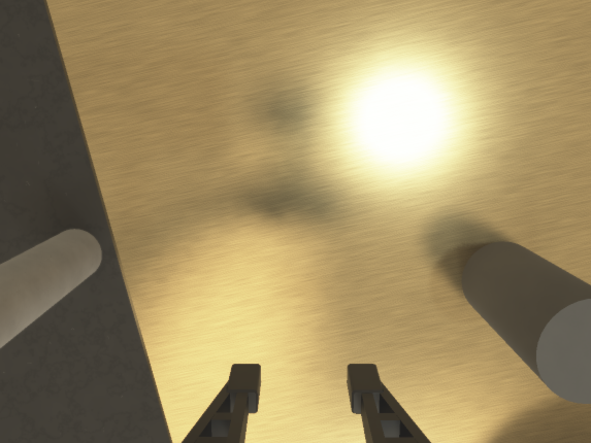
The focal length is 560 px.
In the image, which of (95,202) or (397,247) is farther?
(95,202)

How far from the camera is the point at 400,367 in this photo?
0.952 ft

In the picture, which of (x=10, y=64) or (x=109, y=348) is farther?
(x=109, y=348)

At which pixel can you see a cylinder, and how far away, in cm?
[549,320], 19.5 cm

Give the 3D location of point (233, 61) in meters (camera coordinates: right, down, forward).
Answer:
(-0.029, -0.075, 0.261)

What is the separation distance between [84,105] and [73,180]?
2.495 ft

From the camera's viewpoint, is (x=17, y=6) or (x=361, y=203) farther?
(x=17, y=6)

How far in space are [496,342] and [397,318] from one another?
5.3 cm

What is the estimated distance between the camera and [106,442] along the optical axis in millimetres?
1064

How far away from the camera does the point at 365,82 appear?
26.3 centimetres

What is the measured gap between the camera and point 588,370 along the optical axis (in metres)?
0.198

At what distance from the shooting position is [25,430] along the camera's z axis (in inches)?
41.64

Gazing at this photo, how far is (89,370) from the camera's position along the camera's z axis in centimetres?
103.6

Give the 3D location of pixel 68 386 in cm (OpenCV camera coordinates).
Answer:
(-42.1, 30.7, 104.2)

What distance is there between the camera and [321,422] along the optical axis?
0.971ft

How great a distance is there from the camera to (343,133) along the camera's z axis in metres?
0.267

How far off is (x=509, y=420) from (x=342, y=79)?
0.197 metres

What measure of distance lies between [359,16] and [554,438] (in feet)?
0.784
